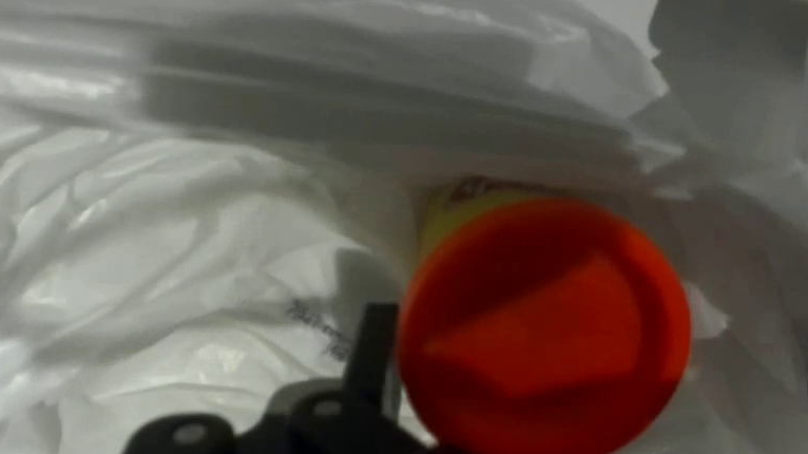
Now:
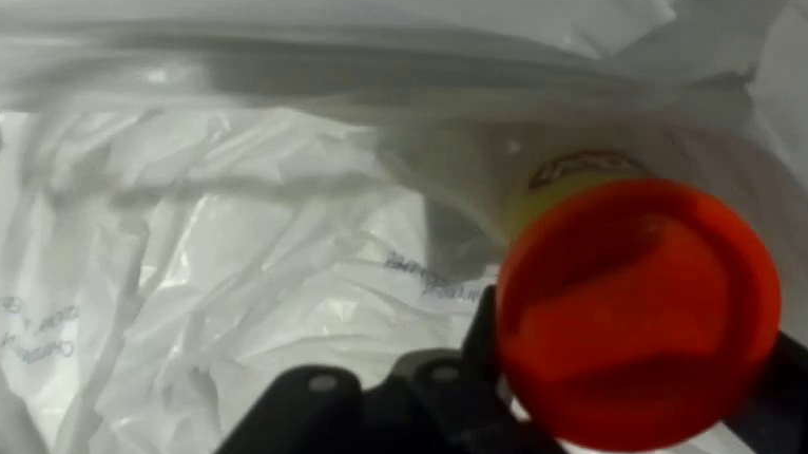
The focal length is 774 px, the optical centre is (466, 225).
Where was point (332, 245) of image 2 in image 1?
[230, 284]
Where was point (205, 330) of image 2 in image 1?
[61, 361]
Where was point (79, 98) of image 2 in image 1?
out of view
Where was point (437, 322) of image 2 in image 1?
hidden
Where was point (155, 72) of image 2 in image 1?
[60, 69]
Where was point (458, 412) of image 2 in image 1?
on the gripper
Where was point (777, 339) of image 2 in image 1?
on the gripper
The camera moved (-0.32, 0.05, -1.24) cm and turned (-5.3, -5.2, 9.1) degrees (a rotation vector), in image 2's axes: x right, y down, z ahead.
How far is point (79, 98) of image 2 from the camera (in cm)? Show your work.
In image 1: out of view, so can't triangulate
Depth by eye ~ 17.0 cm
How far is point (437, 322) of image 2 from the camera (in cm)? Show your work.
In image 1: hidden, so can't triangulate
Depth by eye ~ 20.5 cm
